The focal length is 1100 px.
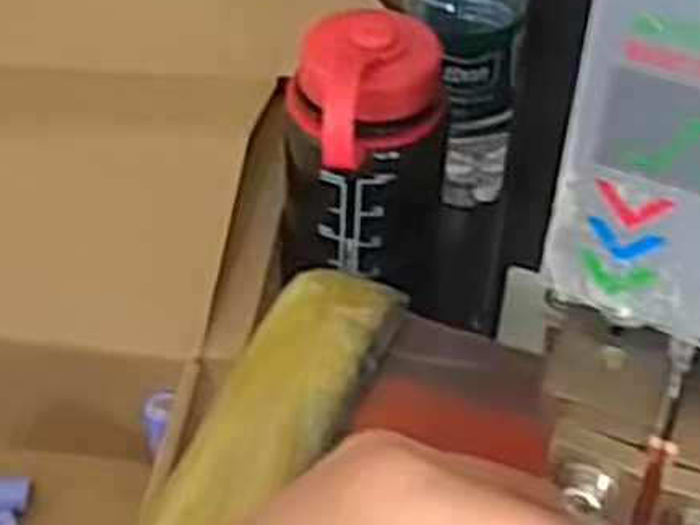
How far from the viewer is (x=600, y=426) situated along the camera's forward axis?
240 mm

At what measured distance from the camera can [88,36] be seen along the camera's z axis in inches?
26.13

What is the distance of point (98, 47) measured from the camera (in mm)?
668

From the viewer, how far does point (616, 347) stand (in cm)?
25.6

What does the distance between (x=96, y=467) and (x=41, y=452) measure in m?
0.028

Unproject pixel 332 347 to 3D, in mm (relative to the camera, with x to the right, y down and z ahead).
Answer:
(-5, 27, 374)

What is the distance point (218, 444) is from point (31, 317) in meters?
0.324

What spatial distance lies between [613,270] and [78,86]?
19.41 inches

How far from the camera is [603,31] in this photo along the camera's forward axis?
194 millimetres

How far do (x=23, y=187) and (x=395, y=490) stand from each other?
44.1 centimetres

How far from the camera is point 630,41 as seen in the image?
7.56 inches

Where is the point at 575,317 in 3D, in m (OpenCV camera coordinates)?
(0.053, 0.013, 0.259)

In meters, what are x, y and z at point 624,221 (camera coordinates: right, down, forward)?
(0.055, -0.008, 0.219)

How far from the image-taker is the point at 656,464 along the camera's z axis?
0.232 meters

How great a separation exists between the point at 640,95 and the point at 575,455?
0.272 ft

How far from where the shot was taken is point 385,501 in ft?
0.853

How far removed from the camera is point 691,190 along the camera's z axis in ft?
0.684
